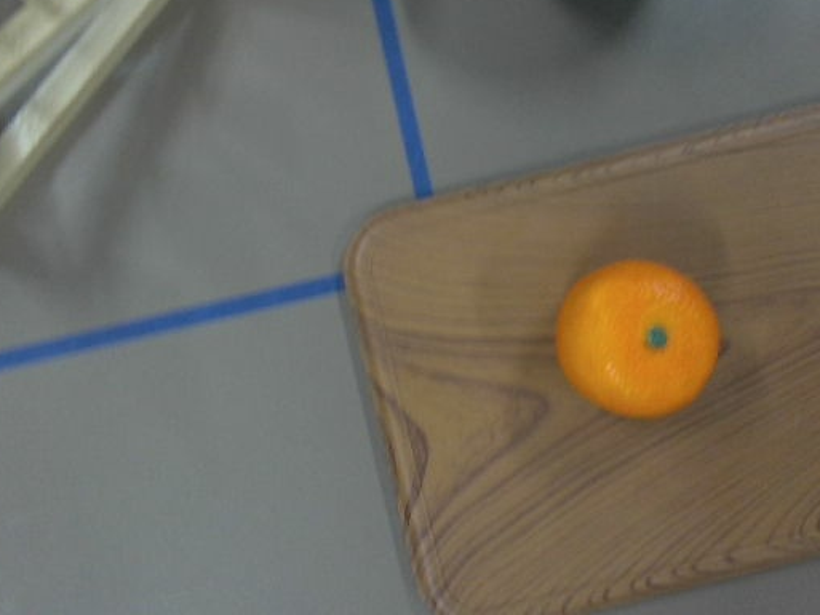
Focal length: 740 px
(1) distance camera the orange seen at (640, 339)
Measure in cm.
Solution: 33.1 centimeters
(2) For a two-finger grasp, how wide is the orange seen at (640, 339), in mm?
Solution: 72 millimeters
